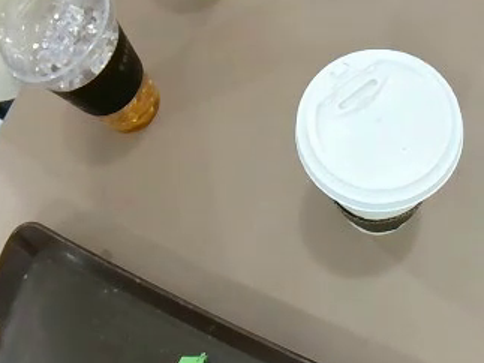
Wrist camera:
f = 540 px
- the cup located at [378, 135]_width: 8.9 cm.
